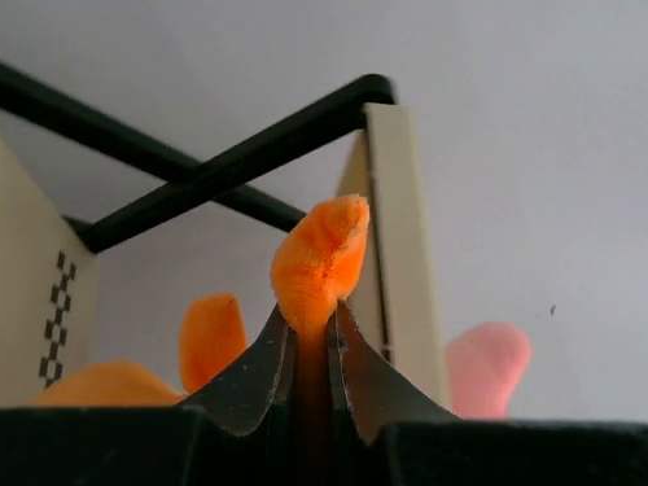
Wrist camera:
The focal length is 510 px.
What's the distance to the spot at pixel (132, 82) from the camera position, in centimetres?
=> Approximately 44 centimetres
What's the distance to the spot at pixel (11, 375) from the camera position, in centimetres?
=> Approximately 28 centimetres
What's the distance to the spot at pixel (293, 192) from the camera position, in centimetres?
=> Approximately 49 centimetres
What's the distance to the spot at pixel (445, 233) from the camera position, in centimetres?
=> Approximately 53 centimetres
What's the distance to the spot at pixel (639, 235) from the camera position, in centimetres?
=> Approximately 56 centimetres
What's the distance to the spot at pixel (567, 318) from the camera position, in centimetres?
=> Approximately 58 centimetres
